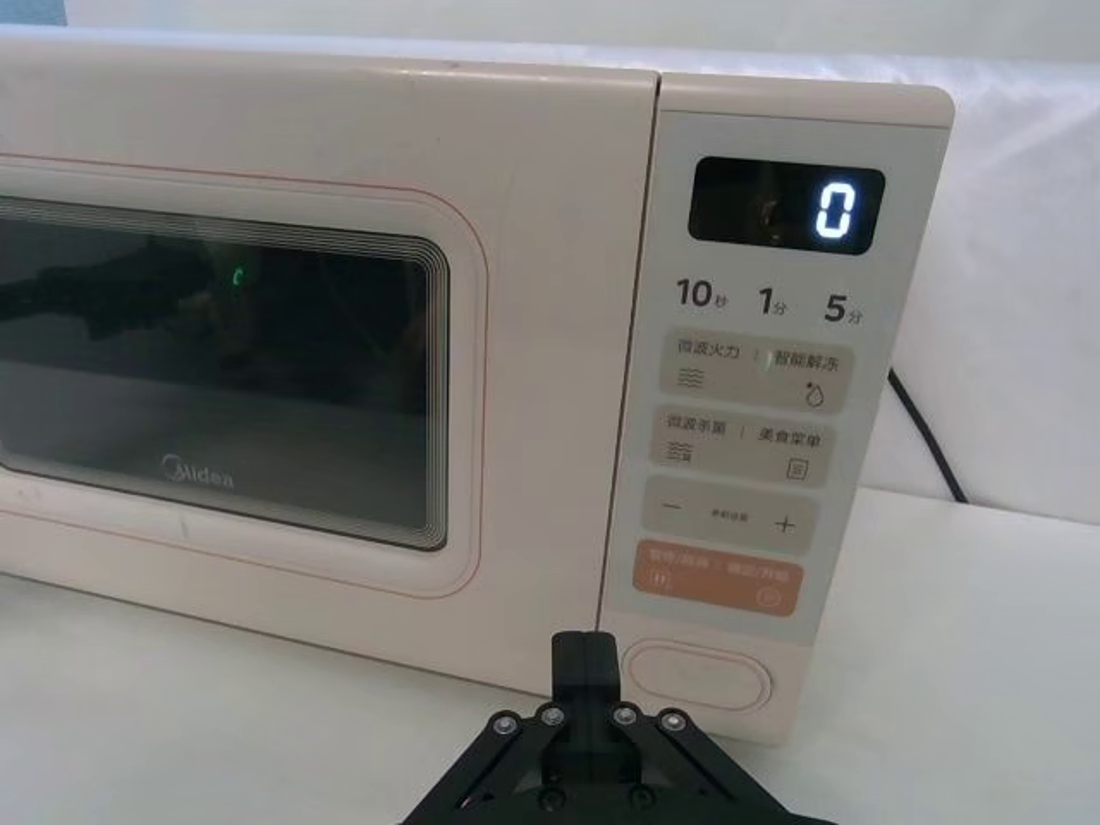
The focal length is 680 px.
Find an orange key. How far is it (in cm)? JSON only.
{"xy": [722, 576], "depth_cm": 23.9}
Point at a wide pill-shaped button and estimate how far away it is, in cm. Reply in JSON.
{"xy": [696, 676], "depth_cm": 25.7}
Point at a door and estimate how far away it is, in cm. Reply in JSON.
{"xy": [260, 344], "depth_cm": 25.3}
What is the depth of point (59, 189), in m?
0.240
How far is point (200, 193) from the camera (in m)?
0.229
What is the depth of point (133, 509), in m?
0.297
